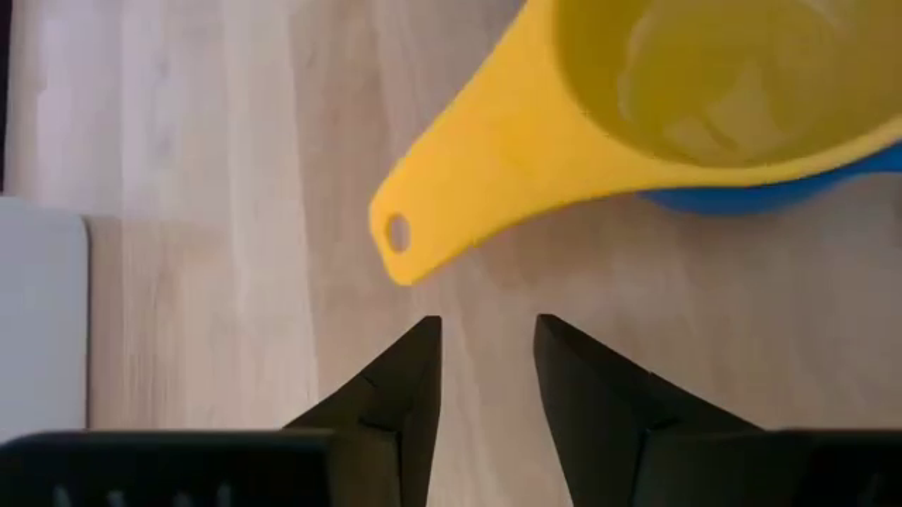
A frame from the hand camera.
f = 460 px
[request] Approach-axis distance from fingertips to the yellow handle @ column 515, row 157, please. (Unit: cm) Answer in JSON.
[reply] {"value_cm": 0.5}
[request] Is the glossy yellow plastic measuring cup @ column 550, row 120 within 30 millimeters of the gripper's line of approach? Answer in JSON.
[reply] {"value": false}
